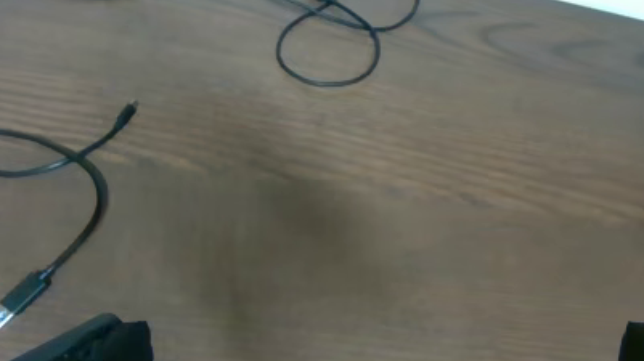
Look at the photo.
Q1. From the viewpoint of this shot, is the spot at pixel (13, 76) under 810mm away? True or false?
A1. true

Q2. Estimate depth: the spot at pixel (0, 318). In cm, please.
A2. 39.6cm

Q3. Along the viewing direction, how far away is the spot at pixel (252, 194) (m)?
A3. 0.475m

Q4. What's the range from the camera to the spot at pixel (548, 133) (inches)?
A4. 22.5in

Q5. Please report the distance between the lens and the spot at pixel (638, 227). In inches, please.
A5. 20.8in

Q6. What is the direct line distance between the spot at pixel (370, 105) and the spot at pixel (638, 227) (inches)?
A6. 12.6in

